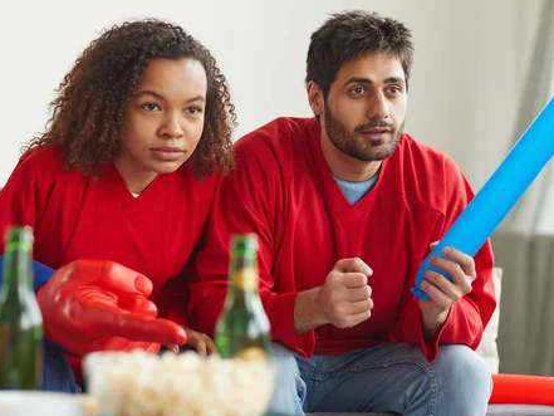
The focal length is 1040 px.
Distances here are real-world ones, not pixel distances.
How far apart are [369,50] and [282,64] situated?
1276 millimetres

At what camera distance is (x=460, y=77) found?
363 centimetres

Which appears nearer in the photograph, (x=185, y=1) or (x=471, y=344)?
(x=471, y=344)

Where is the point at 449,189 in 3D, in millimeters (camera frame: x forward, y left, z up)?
(2114, -351, 38)

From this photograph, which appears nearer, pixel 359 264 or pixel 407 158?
pixel 359 264

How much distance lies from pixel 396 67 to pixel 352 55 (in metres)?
0.09

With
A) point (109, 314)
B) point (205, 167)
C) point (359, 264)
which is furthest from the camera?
point (205, 167)

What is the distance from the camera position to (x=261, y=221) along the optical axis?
1986 mm

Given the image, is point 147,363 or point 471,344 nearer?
point 147,363

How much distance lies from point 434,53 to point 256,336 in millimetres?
2643

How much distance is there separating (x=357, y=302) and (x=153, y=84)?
52 centimetres

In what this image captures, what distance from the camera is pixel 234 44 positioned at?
3.24m

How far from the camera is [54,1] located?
294 centimetres

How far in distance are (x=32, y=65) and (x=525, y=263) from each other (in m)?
1.66

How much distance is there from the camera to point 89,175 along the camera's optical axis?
73.6 inches

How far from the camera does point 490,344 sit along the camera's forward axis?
104 inches

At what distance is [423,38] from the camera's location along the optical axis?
11.8ft

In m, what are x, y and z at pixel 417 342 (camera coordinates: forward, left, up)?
(1.95, -0.27, -0.25)

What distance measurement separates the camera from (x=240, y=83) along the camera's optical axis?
326cm

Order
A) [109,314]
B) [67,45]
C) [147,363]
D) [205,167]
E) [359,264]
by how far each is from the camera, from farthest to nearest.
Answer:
1. [67,45]
2. [205,167]
3. [359,264]
4. [109,314]
5. [147,363]

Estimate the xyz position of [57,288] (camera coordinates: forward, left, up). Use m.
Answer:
(1.37, 0.29, -0.11)

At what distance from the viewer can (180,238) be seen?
6.41ft

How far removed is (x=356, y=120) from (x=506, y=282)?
1.59 metres
